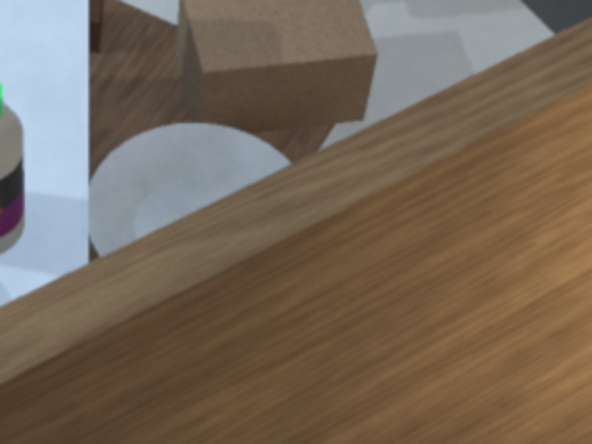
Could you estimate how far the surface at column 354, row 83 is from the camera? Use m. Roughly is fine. 1.2
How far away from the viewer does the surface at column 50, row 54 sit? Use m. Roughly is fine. 1.0
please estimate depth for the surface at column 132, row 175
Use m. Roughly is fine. 1.2
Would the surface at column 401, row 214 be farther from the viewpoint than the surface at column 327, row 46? nope
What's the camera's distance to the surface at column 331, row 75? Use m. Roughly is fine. 1.2
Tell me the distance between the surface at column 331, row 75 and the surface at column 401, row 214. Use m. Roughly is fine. 0.7
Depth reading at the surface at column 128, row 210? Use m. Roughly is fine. 1.2
